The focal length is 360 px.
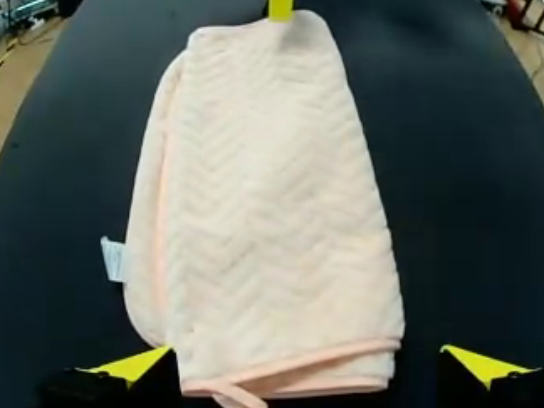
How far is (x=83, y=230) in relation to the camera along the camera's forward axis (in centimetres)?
28.0

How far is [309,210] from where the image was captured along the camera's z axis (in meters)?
0.247

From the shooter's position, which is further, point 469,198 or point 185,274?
point 469,198

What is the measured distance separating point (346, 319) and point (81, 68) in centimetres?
41.6

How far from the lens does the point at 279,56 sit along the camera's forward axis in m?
0.319

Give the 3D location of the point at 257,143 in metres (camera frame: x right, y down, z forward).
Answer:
(-0.011, -0.047, 0.275)

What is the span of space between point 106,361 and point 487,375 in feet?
0.827

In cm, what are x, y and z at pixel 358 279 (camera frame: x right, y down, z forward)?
(5.6, 4.9, 22.3)

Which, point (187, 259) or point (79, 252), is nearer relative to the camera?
point (187, 259)

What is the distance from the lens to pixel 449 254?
0.264 meters

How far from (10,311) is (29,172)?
0.145 meters

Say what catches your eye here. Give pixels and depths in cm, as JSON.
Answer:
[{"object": "towel", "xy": [264, 222], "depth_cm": 24.4}]

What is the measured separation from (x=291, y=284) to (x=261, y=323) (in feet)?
0.104

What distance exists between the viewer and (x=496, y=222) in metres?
0.276

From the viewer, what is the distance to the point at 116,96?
35.2cm

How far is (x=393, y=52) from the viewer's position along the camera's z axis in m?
0.377

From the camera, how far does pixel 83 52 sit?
397mm
